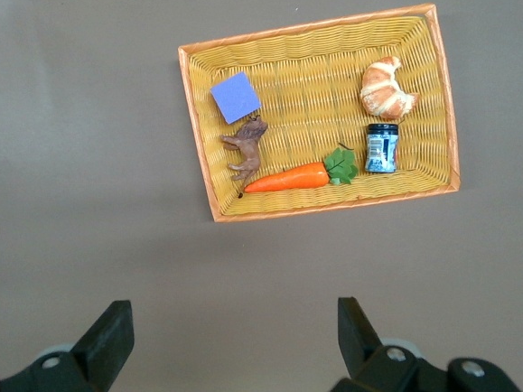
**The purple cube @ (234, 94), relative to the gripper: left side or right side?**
Left, judging by the image.

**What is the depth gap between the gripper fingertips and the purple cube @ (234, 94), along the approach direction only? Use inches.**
Around 15.4 in forward.

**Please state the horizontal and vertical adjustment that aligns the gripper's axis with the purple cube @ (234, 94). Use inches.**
Go 1.0 in left and 5.6 in up.

